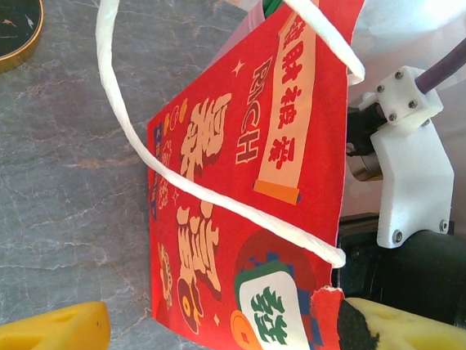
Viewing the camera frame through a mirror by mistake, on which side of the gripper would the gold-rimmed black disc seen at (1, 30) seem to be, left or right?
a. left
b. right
b
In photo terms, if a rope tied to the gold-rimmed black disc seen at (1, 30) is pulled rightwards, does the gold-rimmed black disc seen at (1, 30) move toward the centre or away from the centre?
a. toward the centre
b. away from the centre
a
